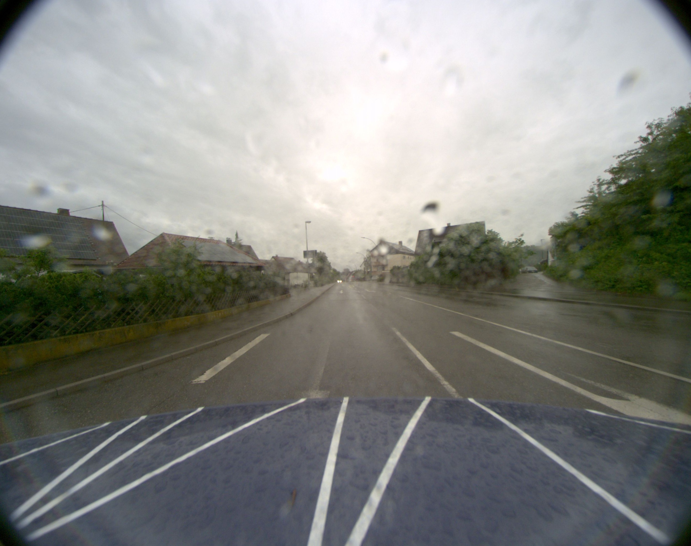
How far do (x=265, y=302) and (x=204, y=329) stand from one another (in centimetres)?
456

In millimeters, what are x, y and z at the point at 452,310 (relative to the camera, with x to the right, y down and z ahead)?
(4502, 1478, 10373)

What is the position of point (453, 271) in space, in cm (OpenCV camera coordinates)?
(987, -38, 2238)

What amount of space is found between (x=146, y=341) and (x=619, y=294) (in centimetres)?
1883

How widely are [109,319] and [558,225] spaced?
113ft

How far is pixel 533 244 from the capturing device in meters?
37.8

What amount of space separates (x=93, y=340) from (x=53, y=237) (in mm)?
25025

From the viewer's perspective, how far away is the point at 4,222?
62.0ft

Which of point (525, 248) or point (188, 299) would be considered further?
point (525, 248)

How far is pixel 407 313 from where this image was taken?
395 inches

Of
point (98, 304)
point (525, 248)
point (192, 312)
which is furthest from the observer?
point (525, 248)

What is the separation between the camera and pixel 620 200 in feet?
40.3

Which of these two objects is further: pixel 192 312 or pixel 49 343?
pixel 192 312

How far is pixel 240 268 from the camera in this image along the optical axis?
18.5 meters

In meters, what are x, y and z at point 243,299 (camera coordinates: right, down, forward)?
(-4.53, 1.05, 10.61)

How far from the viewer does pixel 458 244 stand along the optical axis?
2082cm

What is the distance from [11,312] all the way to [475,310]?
12880mm

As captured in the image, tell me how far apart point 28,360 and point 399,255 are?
66.6m

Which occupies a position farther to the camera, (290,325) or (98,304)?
(290,325)

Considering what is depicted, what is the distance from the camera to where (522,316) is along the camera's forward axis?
852 cm

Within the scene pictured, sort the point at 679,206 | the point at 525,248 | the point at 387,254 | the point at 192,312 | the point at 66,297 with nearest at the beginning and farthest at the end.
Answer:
the point at 66,297, the point at 192,312, the point at 679,206, the point at 525,248, the point at 387,254

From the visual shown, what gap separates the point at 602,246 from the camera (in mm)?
15816

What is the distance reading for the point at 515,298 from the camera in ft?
43.2
